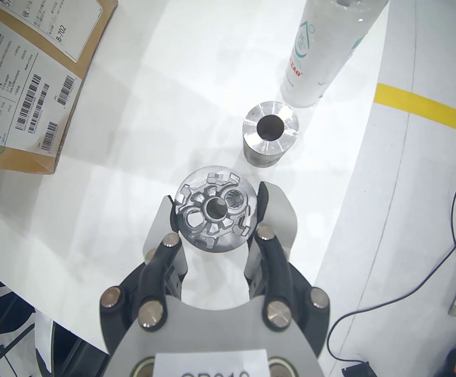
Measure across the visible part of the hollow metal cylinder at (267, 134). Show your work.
Actual size ~ 3.7 cm
Endpoints: (243, 134), (298, 134)
Size in pixels = 298 - 243 = 55 px
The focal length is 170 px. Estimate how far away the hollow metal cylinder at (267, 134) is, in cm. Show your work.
Depth = focal length * actual size / size in pixels = 170 * 3.7 / 55 = 11.4 cm
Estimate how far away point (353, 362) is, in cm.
67.7
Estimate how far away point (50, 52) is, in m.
0.153
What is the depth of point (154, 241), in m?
0.094
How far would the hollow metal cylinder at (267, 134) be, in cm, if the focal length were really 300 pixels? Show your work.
Depth = focal length * actual size / size in pixels = 300 * 3.7 / 55 = 20.2 cm
